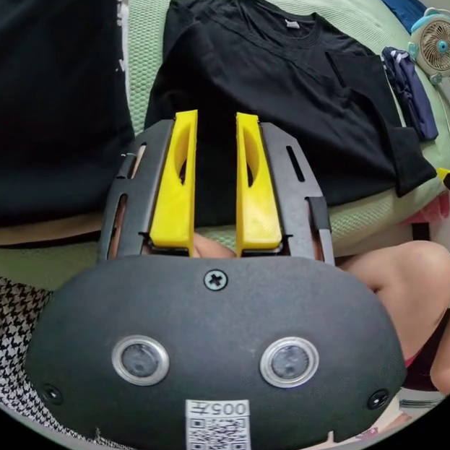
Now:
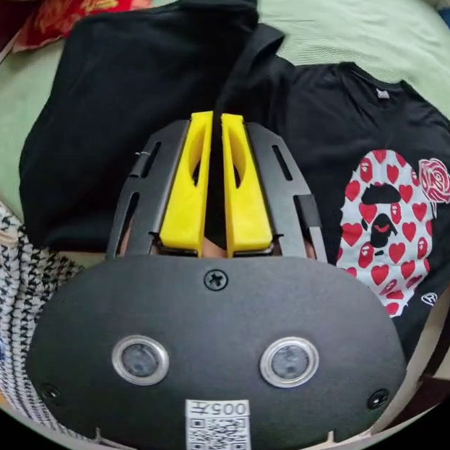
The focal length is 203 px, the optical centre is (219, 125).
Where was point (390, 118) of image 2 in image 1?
[303, 47]
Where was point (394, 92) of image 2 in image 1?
[305, 23]
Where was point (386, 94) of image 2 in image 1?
[295, 24]
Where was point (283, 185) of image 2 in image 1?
moved
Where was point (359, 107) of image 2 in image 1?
[265, 35]
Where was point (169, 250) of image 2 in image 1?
on the gripper
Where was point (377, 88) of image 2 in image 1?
[285, 19]
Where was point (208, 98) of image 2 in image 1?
[56, 10]
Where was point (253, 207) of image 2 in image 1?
moved
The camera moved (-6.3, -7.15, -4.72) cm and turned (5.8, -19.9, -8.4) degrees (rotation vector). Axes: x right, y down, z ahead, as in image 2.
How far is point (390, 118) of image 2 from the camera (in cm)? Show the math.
Match in image 1: (303, 47)
Lens distortion: too large to triangulate
Estimated depth ~ 33.8 cm
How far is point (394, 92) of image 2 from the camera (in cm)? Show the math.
Match in image 1: (305, 23)
Lens distortion: too large to triangulate
Estimated depth ~ 37.3 cm
